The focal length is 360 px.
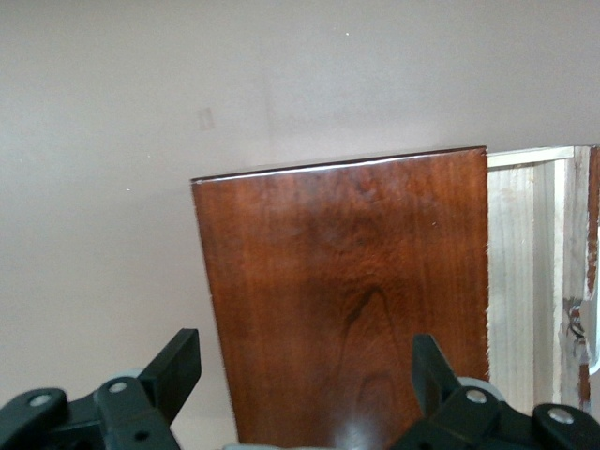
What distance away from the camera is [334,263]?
32.8 centimetres

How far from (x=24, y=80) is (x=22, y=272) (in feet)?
1.029

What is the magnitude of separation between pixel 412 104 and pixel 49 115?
53.8 cm

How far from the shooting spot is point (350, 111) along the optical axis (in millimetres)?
494

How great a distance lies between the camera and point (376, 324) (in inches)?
13.21

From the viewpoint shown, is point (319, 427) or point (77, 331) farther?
point (77, 331)

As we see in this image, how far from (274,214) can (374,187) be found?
3.57 inches

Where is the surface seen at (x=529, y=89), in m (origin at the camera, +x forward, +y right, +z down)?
(0.461, 0.290, -0.179)

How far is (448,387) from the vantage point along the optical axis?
11.3 cm

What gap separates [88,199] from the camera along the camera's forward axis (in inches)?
22.52

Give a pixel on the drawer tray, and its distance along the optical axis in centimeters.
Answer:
(530, 272), 38.9 centimeters

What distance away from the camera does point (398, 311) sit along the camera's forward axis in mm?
330

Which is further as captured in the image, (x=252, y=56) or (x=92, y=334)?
(x=92, y=334)

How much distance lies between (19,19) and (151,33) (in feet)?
0.663

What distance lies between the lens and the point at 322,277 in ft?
1.091

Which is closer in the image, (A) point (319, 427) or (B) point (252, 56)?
(A) point (319, 427)

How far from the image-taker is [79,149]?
21.89 inches

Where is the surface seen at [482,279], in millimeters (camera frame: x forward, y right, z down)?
(313, 155, 44)
